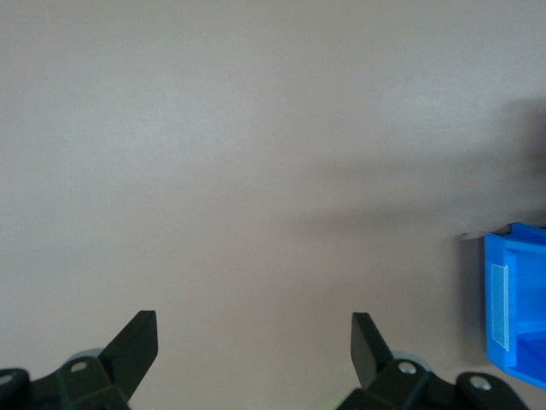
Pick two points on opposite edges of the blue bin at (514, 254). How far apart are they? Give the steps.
Real size ≈ 26.0 cm
Edges: (515, 224), (515, 377)
Size in the image = 377 - 224 = 153 px
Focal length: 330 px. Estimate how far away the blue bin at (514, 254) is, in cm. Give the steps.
Depth = focal length * real size / size in the image = 330 * 26.0 / 153 = 56.1 cm
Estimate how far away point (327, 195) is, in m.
0.59
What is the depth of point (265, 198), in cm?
59.1
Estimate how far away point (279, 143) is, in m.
0.57
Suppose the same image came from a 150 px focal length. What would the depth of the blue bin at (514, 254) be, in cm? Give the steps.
Depth = focal length * real size / size in the image = 150 * 26.0 / 153 = 25.5 cm
